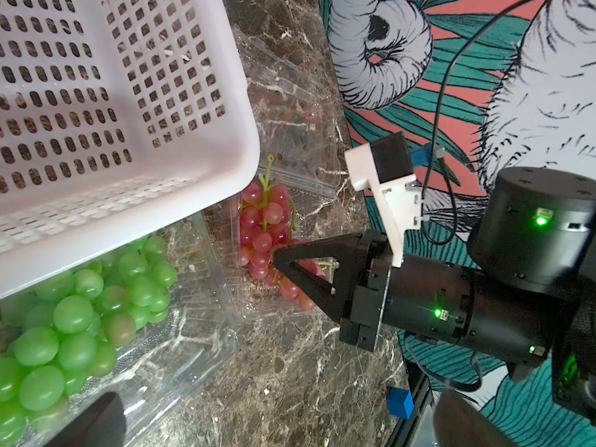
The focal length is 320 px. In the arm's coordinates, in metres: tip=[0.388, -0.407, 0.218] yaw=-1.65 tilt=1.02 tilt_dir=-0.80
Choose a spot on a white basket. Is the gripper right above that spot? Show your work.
White basket: at (43, 114)
Spot straight below the gripper: (107, 359)
Offset right in the picture ≈ -0.041 m
Offset up in the picture ≈ 0.151 m
Picture right, in the arm's axes = (cos(yaw), sin(yaw)) = (cos(-1.65), sin(-1.65)) = (-0.079, -0.997)
Picture up, in the arm's axes = (-sin(yaw), cos(yaw)) = (0.997, -0.079)
Move = offset right × picture right + offset up × picture up = -0.041 × (-0.079, -0.997) + 0.151 × (0.997, -0.079) = (0.154, 0.029) m
New position = tip + move = (0.388, -0.407) + (0.154, 0.029) = (0.542, -0.378) m
Length of the move = √(0.154² + 0.029²) = 0.157 m
Lined up (within 0.02 m)? 0.157 ≥ 0.02, so no
